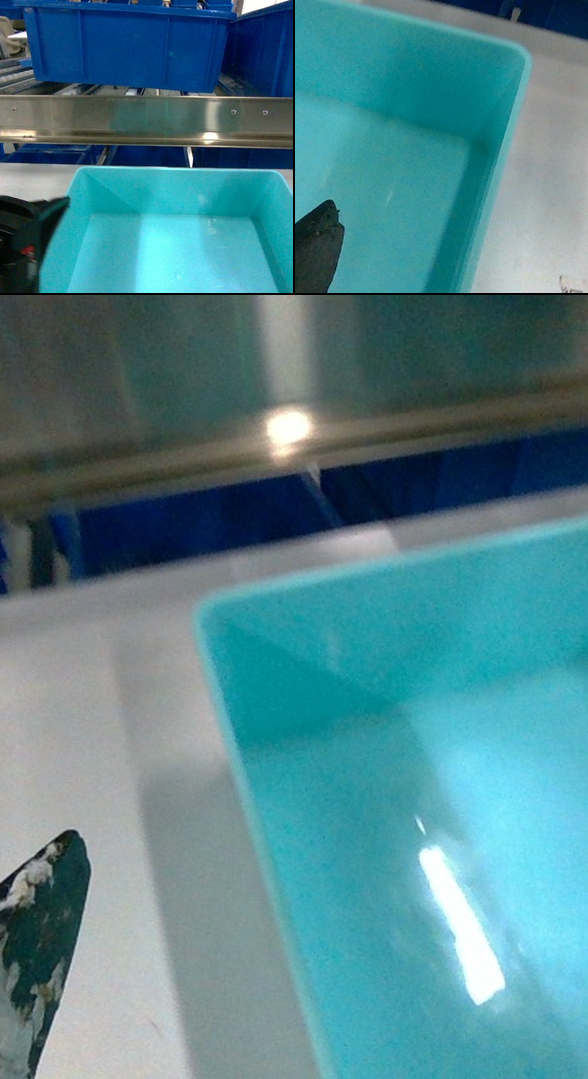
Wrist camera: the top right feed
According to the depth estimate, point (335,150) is 302 mm from the camera.
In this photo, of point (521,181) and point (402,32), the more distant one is point (521,181).
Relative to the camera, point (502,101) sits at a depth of 255 mm.
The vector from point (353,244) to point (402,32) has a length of 136 mm.
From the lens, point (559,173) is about 291 mm away.
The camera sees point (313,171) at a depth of 294 mm.
